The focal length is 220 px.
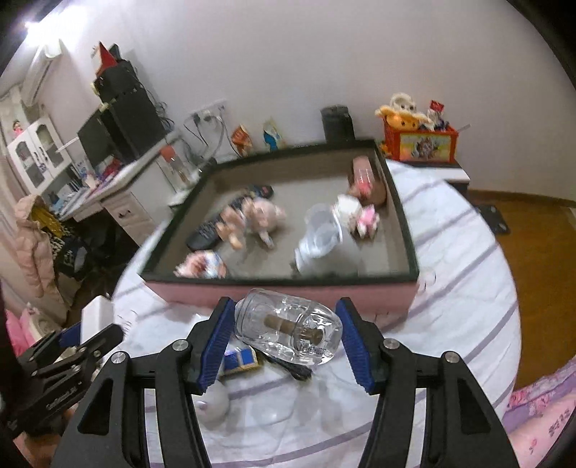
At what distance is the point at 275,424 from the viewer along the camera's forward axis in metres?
0.135

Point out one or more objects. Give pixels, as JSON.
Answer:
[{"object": "tray wall", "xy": [288, 292]}, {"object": "clear glass bottle", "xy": [288, 331]}, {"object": "remote", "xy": [216, 223]}]

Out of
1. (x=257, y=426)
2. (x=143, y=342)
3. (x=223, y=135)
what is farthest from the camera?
(x=223, y=135)

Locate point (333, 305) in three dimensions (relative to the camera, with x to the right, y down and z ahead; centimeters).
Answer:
(4.0, 4.8, 17.5)

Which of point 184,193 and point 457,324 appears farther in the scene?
point 184,193

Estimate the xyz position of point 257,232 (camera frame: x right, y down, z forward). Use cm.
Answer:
(-3.0, -1.7, 25.7)

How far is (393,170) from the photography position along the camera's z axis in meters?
0.301

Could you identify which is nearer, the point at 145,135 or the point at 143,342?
the point at 143,342

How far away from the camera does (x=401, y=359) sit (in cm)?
6.3

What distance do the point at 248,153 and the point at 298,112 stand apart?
0.341 m

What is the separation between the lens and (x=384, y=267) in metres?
0.202

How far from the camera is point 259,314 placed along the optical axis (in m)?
0.108

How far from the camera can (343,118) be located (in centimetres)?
80.8

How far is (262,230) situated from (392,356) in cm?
21.0

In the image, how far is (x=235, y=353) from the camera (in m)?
0.176

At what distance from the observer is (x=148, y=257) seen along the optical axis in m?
0.233

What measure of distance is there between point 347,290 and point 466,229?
183 mm

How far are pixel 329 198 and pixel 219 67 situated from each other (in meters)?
1.049
